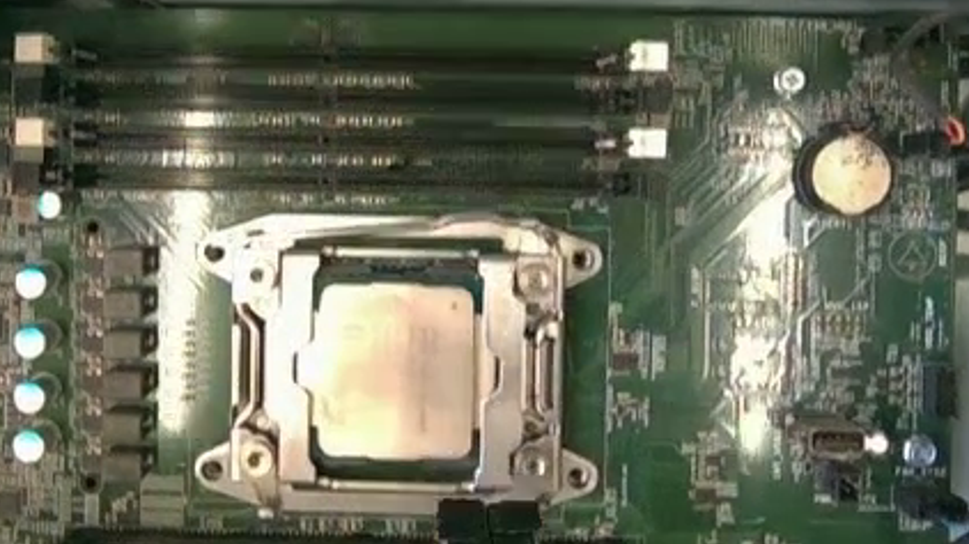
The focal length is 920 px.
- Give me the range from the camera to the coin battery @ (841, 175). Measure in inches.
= 8.9
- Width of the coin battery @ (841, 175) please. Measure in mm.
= 25
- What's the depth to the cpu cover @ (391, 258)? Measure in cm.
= 23.2
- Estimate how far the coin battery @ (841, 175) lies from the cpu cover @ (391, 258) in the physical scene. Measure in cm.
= 11.5
